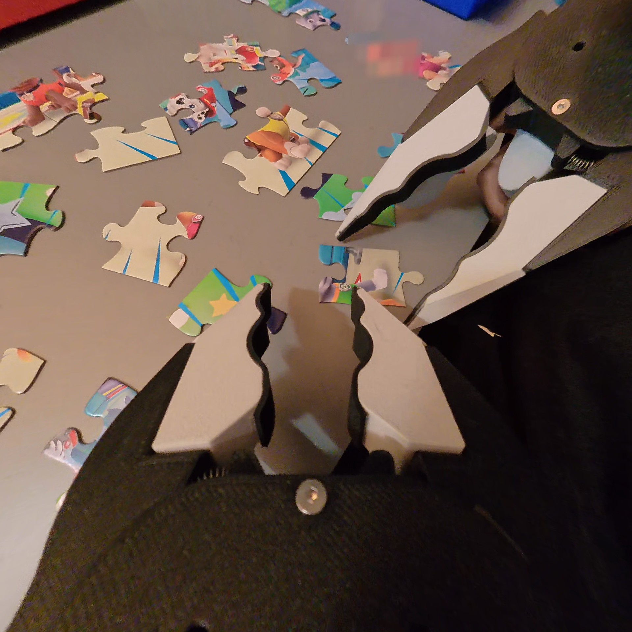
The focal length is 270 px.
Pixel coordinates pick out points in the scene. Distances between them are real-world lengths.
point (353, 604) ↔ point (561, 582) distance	3.5 cm
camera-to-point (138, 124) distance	21.5 cm
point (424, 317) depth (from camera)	15.0 cm
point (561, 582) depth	4.3 cm
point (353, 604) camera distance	3.9 cm
